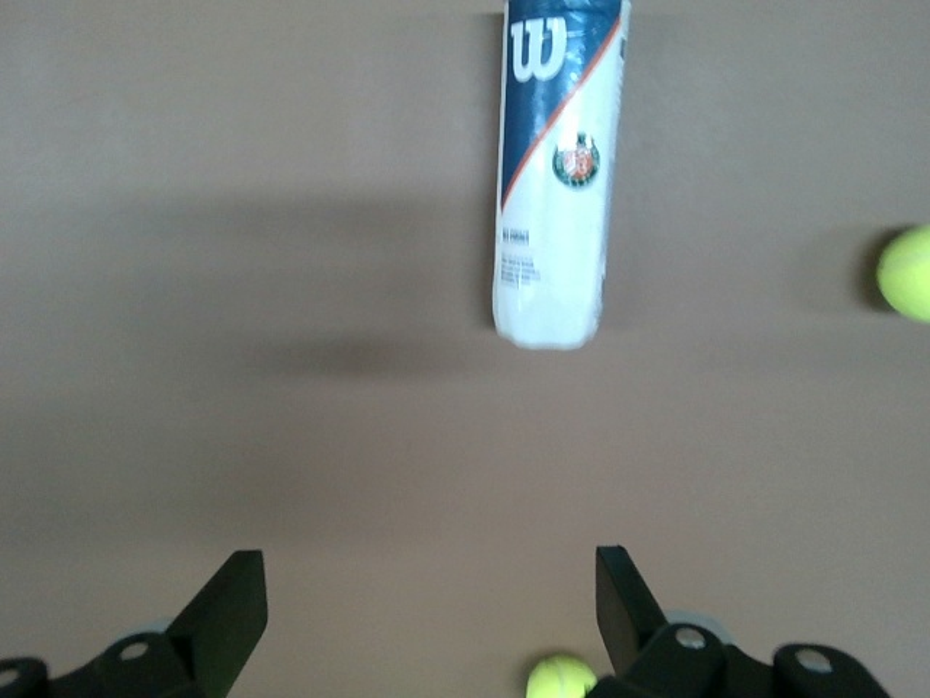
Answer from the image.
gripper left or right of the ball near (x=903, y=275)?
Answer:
left
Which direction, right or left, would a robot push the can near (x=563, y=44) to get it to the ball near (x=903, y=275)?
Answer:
right
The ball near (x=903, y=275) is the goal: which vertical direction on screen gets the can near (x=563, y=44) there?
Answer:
down
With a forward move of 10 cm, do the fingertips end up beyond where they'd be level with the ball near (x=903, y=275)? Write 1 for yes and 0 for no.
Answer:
0
